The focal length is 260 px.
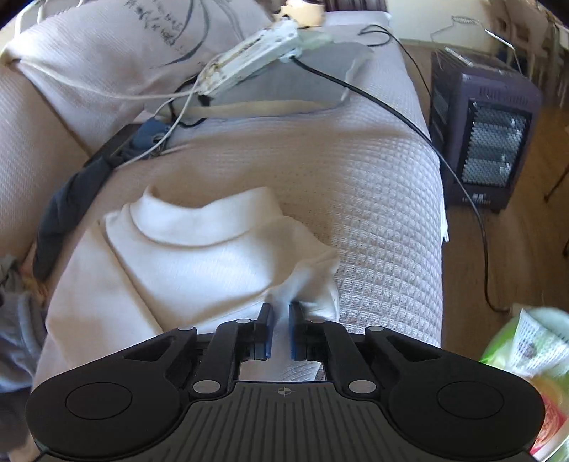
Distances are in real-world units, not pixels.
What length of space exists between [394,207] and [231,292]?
14.6 centimetres

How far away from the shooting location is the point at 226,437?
0.041 metres

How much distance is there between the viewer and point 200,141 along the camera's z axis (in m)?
0.379

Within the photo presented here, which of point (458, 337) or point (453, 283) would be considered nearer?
point (458, 337)

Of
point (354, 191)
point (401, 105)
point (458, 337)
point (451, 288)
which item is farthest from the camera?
point (451, 288)

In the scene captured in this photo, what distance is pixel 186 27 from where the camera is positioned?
0.634m

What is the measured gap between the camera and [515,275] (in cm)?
51.0

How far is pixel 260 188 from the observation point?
0.199 metres

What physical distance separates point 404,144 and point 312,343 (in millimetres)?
238

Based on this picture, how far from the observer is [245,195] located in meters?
0.196

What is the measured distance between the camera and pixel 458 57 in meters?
0.407

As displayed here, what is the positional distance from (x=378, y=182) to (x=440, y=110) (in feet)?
1.826

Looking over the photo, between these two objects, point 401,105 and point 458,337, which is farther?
point 458,337

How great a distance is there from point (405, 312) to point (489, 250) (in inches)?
24.55

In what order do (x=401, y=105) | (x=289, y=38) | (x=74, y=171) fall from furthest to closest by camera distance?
(x=74, y=171), (x=401, y=105), (x=289, y=38)

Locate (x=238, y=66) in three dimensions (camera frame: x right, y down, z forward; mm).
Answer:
(-71, -264, 321)

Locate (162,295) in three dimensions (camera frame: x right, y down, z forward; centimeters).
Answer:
(-9.5, 3.8, 18.5)

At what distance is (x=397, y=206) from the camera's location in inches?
8.20

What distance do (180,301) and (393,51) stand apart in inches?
35.08

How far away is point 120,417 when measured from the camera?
1.60 inches

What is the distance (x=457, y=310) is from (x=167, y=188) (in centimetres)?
62.1

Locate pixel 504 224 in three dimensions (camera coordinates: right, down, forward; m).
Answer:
(0.659, -0.066, 0.603)

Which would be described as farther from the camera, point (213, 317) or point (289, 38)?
point (289, 38)
